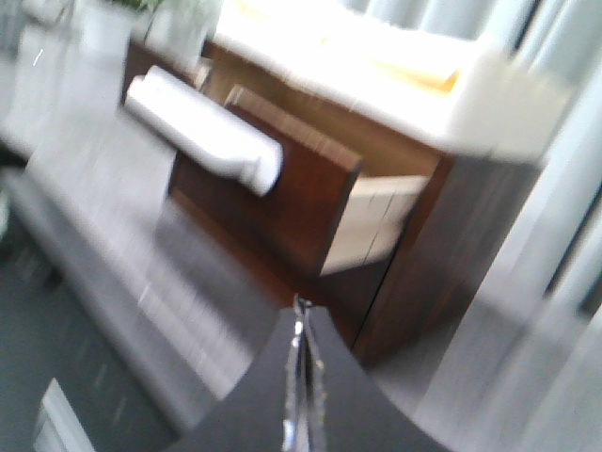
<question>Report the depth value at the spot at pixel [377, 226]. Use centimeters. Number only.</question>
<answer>35.2</answer>
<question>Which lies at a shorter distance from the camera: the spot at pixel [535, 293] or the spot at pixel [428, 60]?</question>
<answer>spot at pixel [428, 60]</answer>
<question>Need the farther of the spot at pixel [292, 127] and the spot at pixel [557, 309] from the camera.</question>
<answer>spot at pixel [557, 309]</answer>
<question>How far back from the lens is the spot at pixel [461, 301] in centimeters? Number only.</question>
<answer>55.1</answer>
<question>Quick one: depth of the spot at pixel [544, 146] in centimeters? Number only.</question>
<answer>51.1</answer>
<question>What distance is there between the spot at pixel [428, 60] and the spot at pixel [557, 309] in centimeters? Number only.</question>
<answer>54.5</answer>
